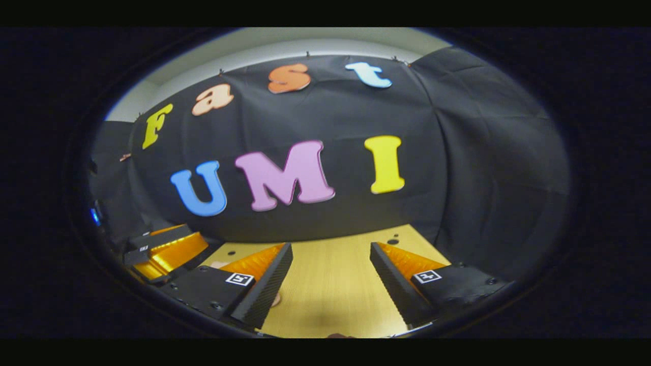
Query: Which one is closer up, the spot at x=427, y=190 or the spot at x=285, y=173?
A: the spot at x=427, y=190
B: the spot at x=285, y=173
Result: B: the spot at x=285, y=173
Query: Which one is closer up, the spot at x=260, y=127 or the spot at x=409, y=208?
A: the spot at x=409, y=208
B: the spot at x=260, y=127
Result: B: the spot at x=260, y=127
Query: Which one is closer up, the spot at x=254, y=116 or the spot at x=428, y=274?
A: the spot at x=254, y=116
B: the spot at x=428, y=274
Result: B: the spot at x=428, y=274
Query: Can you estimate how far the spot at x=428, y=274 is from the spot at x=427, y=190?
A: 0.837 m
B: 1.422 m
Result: A: 0.837 m
